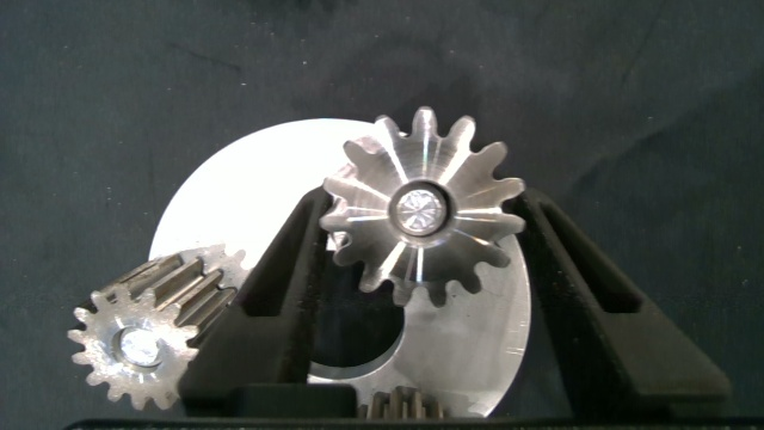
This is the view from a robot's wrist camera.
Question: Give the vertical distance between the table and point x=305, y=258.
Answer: around 4.7 cm

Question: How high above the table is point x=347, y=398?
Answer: around 8.0 cm

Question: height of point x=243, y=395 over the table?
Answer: around 8.0 cm

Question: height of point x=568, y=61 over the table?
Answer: around 0.0 cm

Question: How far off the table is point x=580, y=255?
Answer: around 4.3 cm

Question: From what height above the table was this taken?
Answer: around 13.2 cm

